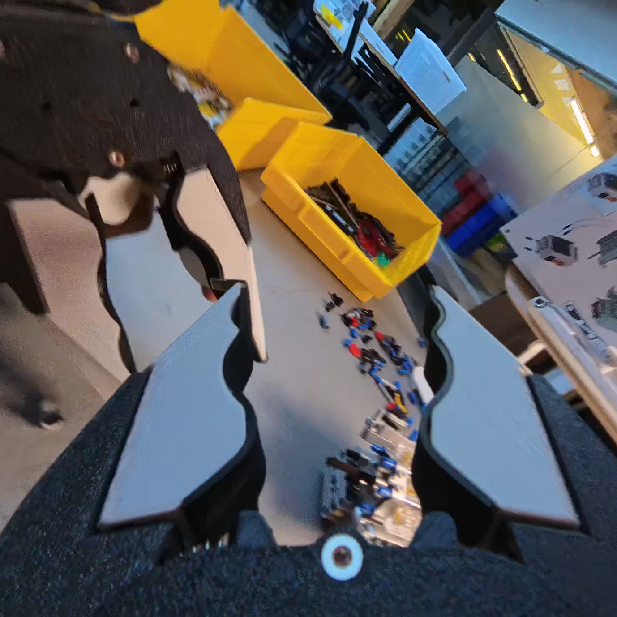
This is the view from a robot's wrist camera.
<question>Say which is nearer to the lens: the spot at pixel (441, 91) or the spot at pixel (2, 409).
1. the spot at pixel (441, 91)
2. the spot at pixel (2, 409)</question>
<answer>2</answer>
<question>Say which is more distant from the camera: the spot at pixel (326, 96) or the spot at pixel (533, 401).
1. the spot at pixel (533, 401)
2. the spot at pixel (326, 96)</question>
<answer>2</answer>
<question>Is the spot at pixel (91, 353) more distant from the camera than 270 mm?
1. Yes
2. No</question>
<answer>2</answer>
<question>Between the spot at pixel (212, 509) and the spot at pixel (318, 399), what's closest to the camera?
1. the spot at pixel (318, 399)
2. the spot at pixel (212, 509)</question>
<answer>2</answer>
